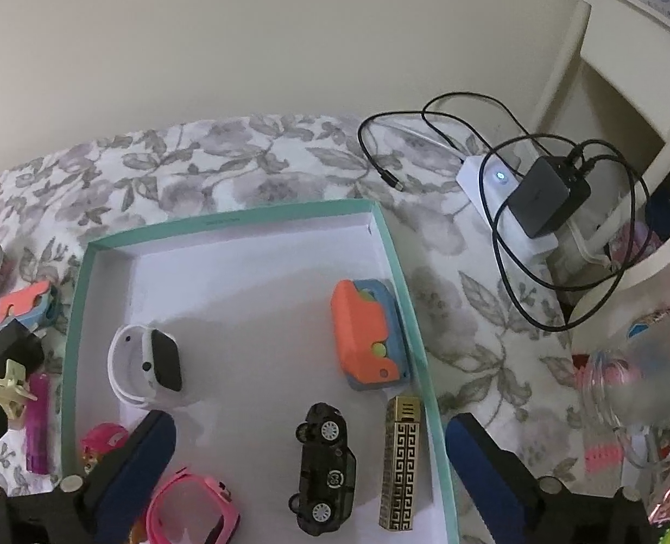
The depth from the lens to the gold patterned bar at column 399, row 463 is 16 cm.
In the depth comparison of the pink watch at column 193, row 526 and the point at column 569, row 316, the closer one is the pink watch at column 193, row 526.
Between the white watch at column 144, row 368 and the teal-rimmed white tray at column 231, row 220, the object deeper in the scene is the teal-rimmed white tray.
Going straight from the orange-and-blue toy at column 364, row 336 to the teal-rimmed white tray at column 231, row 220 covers 13 cm.
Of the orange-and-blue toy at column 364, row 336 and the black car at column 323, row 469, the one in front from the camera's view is the black car.
